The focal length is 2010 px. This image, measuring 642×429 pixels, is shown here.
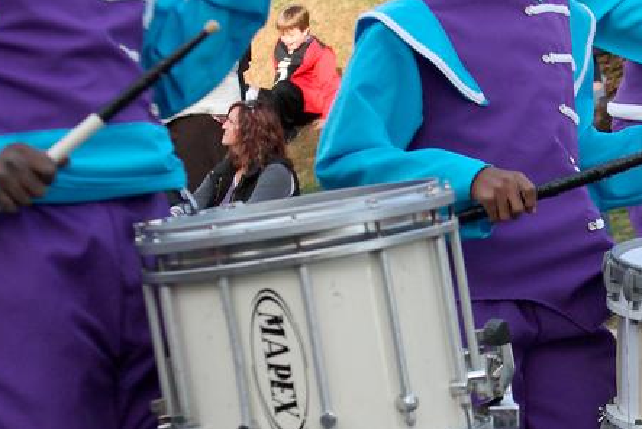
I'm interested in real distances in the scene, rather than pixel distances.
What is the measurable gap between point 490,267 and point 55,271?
1.02 m

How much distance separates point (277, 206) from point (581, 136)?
47.5 inches

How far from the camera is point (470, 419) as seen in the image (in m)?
3.38

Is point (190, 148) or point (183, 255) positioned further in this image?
point (190, 148)

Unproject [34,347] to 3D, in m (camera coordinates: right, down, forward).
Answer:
(-0.46, 0.22, 3.30)

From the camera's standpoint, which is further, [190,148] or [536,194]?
[190,148]

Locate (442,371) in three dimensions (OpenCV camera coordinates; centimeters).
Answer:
(20, 26, 333)

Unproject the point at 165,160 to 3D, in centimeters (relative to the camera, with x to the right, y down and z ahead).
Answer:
(-26, -9, 348)

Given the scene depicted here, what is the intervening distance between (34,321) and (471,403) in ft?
2.44

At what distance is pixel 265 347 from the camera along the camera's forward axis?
318cm

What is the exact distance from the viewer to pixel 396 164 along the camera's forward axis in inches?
149

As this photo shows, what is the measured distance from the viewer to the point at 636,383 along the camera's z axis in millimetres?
3881

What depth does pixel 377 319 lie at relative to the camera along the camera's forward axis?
3.22 meters

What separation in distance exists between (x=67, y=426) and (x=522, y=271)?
1.08 m

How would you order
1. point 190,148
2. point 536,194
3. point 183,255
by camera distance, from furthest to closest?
1. point 190,148
2. point 536,194
3. point 183,255

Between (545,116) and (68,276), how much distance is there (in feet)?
3.73

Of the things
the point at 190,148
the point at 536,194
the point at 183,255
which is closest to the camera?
the point at 183,255

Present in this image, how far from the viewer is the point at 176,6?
12.2ft

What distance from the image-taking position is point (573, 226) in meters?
4.04

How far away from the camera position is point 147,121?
3473 millimetres

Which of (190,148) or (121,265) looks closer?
(121,265)

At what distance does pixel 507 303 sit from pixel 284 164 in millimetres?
4831

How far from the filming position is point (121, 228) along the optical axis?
11.1ft
